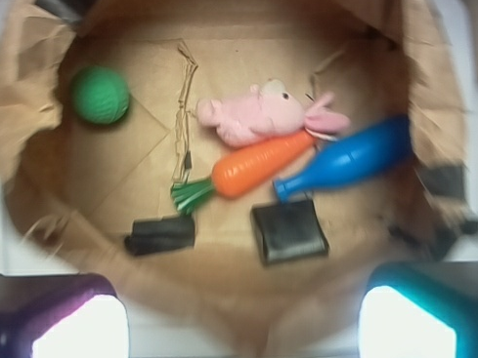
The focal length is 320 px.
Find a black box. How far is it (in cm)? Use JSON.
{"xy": [288, 230], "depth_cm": 22.8}
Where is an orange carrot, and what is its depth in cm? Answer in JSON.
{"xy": [254, 166], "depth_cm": 23.4}
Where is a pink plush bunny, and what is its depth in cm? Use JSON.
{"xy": [264, 116], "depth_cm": 21.8}
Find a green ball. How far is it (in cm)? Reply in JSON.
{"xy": [100, 97], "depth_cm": 21.6}
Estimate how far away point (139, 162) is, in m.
0.248
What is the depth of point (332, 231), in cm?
25.0
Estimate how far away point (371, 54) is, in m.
0.248
